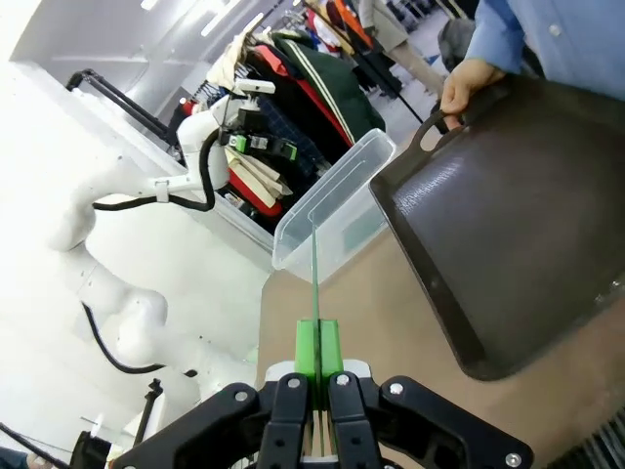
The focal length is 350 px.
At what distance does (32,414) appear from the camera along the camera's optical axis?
81.26 inches

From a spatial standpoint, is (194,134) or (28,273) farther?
(28,273)

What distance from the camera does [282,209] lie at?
2068mm

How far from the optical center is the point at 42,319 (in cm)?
202.6

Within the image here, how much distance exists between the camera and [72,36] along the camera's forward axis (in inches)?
68.74

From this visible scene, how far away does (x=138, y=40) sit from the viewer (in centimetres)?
283.6

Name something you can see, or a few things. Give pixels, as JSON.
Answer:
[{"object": "board", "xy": [312, 265]}]

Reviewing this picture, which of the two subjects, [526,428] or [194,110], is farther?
[194,110]

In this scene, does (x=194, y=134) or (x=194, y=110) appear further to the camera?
(x=194, y=110)

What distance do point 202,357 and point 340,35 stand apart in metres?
3.208

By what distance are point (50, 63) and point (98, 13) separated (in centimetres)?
50.0

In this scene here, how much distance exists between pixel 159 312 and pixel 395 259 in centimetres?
62.6

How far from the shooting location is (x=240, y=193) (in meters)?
2.107

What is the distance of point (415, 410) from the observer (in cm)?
9.7

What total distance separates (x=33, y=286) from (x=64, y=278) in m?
1.846

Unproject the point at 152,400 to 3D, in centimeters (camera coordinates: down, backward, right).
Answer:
(61.5, -118.6, -62.7)

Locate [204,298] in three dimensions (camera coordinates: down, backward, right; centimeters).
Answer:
(33.9, -205.7, -66.0)

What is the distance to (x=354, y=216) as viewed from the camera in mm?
617
